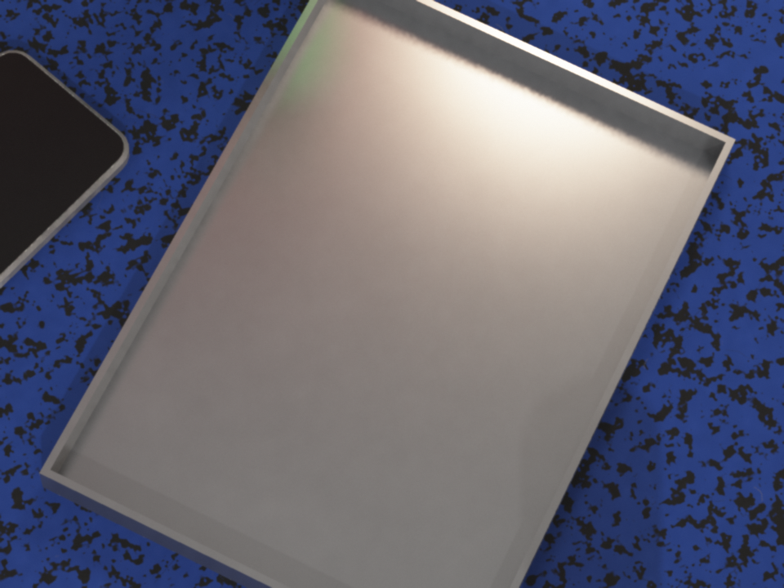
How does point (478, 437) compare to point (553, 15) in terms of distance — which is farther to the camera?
point (553, 15)

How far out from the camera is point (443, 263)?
1043mm

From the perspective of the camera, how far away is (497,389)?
3.360ft

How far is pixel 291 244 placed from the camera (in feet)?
3.42

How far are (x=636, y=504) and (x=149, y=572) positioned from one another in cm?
19.6

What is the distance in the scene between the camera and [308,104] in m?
1.07

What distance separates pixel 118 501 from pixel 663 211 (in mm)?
258

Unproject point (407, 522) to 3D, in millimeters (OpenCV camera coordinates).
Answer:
(6, 91, 1001)

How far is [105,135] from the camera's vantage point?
105.0 centimetres

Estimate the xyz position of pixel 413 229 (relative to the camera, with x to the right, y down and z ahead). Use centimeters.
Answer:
(0.9, -2.7, 104.8)

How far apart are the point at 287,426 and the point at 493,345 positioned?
0.09m

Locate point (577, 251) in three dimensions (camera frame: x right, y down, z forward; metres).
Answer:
(0.077, -0.018, 1.049)

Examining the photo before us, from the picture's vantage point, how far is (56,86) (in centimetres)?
105.8

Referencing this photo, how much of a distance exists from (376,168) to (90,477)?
178 mm

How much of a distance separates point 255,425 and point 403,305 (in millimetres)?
80

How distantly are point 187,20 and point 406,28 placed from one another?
9.4 centimetres

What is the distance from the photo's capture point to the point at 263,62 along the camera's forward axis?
1.08m

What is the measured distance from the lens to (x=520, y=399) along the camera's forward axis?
1023 millimetres

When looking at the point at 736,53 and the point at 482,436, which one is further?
the point at 736,53

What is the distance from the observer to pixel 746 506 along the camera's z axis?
1015mm
